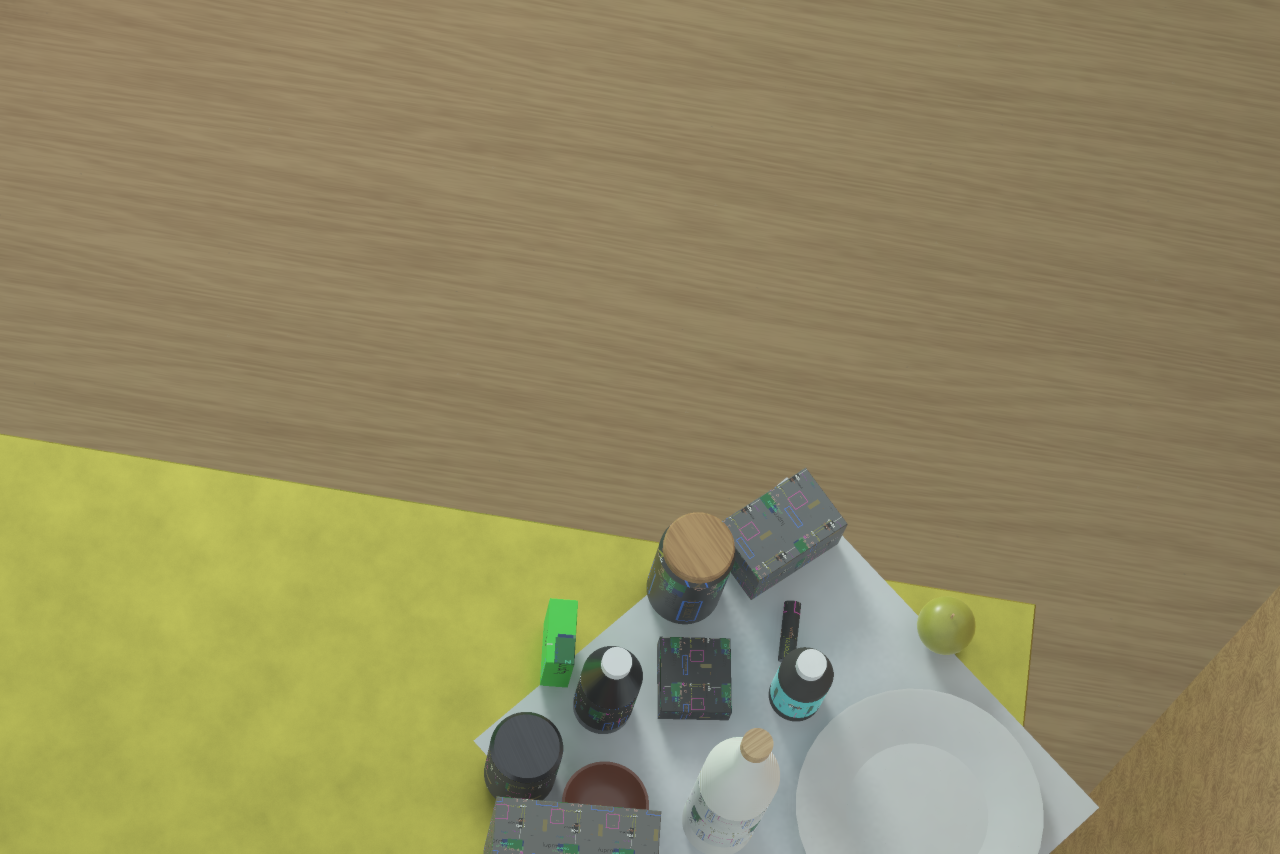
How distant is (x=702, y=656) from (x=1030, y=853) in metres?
0.396

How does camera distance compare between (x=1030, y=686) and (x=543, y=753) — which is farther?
(x=1030, y=686)

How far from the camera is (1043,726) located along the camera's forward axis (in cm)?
445.9

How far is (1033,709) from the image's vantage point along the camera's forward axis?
446.6 cm

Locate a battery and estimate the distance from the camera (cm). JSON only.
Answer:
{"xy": [789, 628], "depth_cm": 347.3}

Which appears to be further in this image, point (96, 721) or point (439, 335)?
point (439, 335)

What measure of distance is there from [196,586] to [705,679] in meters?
0.540

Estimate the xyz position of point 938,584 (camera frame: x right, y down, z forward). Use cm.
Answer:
(40.9, 21.6, 451.6)

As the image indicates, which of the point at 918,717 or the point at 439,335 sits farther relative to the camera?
the point at 439,335

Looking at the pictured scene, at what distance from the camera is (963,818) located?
3.434 m

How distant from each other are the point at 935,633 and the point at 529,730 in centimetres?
45.4

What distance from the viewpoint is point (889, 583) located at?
3.523 m

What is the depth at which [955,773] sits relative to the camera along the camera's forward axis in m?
3.450

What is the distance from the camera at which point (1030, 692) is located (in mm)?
4474

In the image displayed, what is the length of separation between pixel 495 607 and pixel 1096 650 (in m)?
1.301

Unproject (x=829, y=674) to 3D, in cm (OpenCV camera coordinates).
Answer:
(19.5, 25.4, 338.3)

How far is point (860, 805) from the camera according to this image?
3427 millimetres

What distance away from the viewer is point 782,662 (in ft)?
11.123
